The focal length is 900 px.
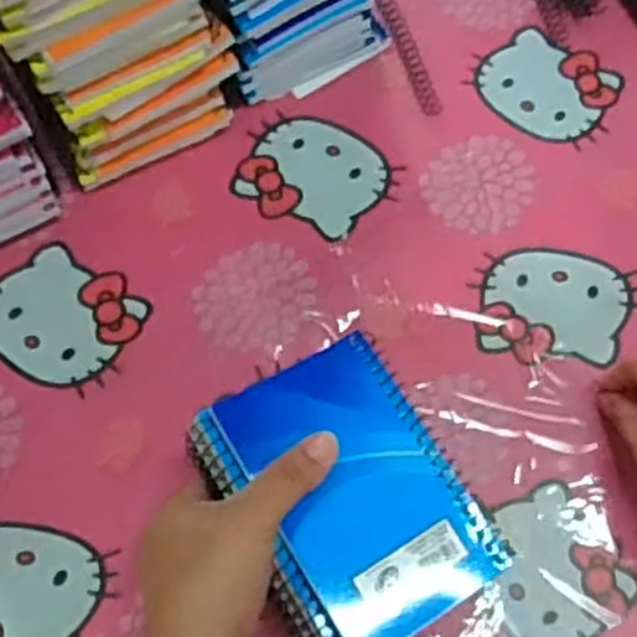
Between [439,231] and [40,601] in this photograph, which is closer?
[40,601]

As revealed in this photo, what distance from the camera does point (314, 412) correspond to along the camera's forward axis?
1.359 feet

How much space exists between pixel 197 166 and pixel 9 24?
0.473ft

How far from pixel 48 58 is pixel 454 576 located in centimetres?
30.8

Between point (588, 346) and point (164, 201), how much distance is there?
0.256 m

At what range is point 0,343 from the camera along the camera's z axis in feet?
1.656

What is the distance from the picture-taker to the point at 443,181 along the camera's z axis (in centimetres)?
53.0

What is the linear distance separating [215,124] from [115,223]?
8.2cm

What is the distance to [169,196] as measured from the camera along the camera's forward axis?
536mm

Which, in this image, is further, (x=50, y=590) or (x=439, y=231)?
(x=439, y=231)

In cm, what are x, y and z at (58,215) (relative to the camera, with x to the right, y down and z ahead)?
(-14.5, -5.8, 52.9)

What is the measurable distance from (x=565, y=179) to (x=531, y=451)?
16.9 cm

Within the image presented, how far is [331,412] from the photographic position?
1.360 ft

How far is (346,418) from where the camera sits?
1.357 ft

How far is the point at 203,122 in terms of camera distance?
0.535 meters

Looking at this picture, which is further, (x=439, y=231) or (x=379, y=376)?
(x=439, y=231)

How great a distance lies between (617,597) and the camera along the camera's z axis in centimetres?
43.8

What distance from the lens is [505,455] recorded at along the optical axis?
0.469 m

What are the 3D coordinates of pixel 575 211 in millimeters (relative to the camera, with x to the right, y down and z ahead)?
(153, -63, 522)

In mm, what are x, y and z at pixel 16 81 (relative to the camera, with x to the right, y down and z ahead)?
(-142, -113, 450)

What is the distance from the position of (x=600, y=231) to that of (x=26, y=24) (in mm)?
320
